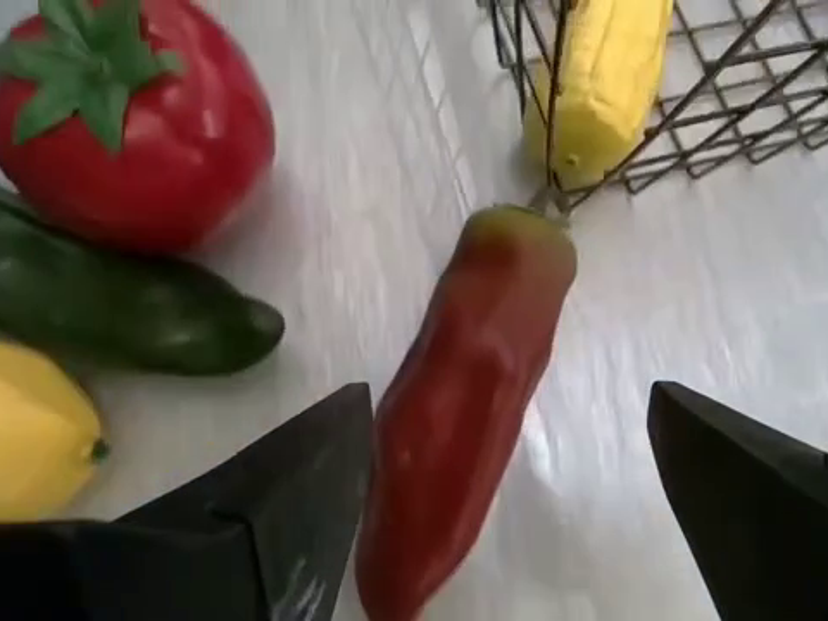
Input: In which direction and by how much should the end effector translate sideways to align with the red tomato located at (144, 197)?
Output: 9.3 cm left, roughly.
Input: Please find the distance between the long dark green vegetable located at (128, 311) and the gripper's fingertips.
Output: About 11.4 cm straight-line.
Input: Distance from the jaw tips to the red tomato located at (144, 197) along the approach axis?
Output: 5.0 cm.
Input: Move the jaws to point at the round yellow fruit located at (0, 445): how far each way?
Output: 12.0 cm left and 2.0 cm down.
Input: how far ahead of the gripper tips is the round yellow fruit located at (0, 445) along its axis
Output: Approximately 1.7 cm.
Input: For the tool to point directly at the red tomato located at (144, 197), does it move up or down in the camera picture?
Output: Move the hand up.
